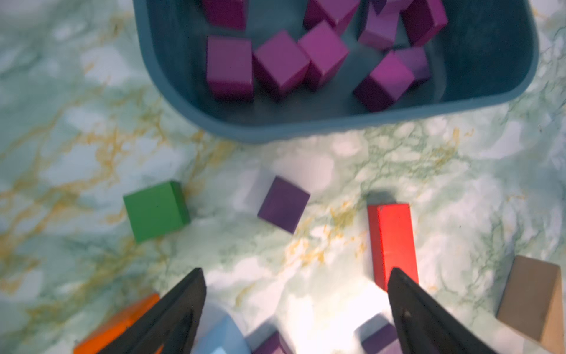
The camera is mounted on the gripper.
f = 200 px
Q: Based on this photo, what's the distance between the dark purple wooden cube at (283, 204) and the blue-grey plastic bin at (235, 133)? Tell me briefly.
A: I get 7 cm.
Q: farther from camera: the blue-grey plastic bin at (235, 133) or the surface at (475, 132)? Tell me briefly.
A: That would be the surface at (475, 132).
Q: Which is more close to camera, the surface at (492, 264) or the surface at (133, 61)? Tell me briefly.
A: It looks like the surface at (133, 61) is nearer.
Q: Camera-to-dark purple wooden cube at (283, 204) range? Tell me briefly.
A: Close to 14 cm.
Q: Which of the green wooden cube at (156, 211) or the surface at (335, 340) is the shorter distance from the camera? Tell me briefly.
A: The green wooden cube at (156, 211) is closest.
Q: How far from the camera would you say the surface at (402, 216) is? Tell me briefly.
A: I'd say 16 cm.
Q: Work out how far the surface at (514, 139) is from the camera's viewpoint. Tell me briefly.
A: About 21 cm from the camera.
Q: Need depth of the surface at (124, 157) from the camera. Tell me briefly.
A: 14 cm.
